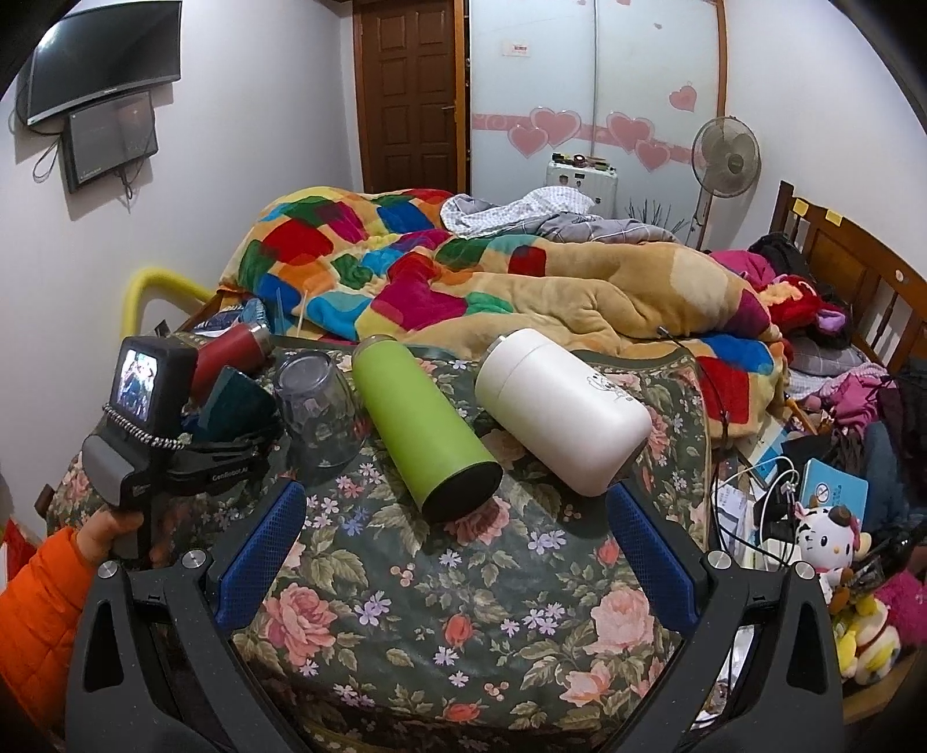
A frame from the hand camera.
> Do you know how wide the green bottle seen at (422, 439) is?
Options: 1.1 cm | 1.9 cm | 5.9 cm | 3.3 cm
5.9 cm
> Width across the white flask seen at (556, 412), please.
Options: 3.9 cm | 7.7 cm
7.7 cm
> How far is it from the colourful blanket seen at (463, 278) over to the white flask seen at (556, 412)?
Options: 51.2 cm | 84.3 cm
51.2 cm
> Which one is farther, camera-wise: the green bottle seen at (422, 439) or the colourful blanket seen at (463, 278)?
Options: the colourful blanket | the green bottle
the colourful blanket
> Estimate how far from the lens the white flask seen at (556, 412) is.
Options: 4.2 cm | 23.8 cm | 7.4 cm | 13.3 cm
23.8 cm
